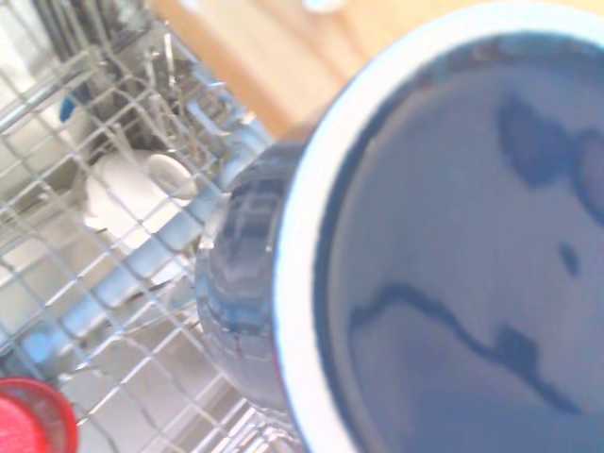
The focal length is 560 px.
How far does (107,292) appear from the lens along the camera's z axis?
18.18 inches

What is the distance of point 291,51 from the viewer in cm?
21.7

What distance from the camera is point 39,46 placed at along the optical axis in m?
0.581

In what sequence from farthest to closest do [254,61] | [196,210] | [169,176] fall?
1. [169,176]
2. [196,210]
3. [254,61]

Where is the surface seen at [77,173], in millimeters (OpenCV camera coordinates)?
(-321, -78, 788)

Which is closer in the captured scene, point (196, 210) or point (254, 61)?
point (254, 61)

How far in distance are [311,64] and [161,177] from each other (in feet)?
1.691

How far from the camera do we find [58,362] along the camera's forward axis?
1.491 feet

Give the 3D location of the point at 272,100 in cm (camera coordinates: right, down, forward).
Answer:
(-1.4, -4.9, 21.3)

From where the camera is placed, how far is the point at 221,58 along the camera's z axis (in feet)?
0.721

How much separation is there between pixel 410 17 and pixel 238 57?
7.3 centimetres

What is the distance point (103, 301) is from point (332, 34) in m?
0.325

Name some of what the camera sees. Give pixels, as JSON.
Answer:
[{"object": "mug", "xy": [444, 265]}]

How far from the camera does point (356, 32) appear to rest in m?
0.224

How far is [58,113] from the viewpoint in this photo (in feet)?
2.183

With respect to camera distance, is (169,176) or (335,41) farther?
(169,176)

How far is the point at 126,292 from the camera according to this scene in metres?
0.464

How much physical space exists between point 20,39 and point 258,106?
1.483 ft
